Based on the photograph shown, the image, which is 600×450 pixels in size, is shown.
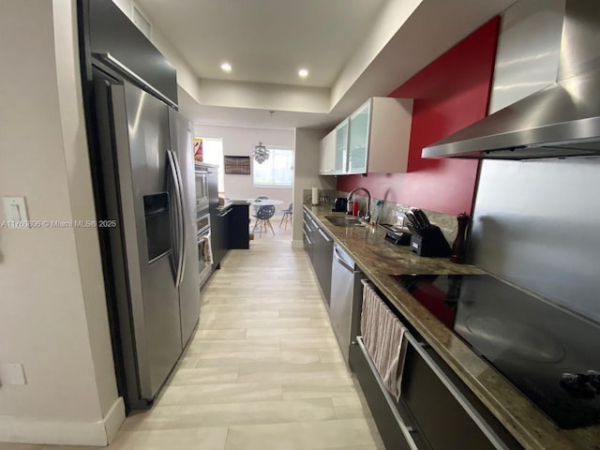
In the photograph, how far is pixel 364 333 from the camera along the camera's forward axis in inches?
59.5

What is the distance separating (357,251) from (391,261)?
0.79 feet

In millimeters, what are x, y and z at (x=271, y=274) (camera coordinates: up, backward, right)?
(-730, -3609, -424)

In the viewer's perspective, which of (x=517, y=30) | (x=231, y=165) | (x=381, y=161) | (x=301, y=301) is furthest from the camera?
(x=231, y=165)

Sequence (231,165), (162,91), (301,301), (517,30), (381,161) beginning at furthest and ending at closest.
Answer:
(231,165) > (301,301) > (381,161) > (162,91) > (517,30)

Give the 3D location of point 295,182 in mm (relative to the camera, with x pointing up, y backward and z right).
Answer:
(834, -4758, -82)

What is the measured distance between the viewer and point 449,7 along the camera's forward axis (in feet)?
4.29

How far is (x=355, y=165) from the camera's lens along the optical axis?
8.86 feet

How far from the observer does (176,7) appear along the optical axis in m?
1.92

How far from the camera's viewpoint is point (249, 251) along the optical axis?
15.4 feet

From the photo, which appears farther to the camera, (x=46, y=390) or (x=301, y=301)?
(x=301, y=301)

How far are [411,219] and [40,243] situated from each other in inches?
83.8

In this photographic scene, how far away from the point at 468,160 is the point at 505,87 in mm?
415

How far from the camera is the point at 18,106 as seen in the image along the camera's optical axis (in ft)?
3.35

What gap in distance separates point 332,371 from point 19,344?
71.5 inches

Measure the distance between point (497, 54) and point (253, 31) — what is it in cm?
192

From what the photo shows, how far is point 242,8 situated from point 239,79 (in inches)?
55.0

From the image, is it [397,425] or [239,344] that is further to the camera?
[239,344]

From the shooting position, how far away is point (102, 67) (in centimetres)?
123

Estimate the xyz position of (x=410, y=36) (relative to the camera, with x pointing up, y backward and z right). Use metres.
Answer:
(1.24, -1.59, 0.72)

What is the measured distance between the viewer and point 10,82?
1.01 metres

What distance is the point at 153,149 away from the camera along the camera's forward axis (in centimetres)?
140

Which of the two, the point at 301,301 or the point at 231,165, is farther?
the point at 231,165
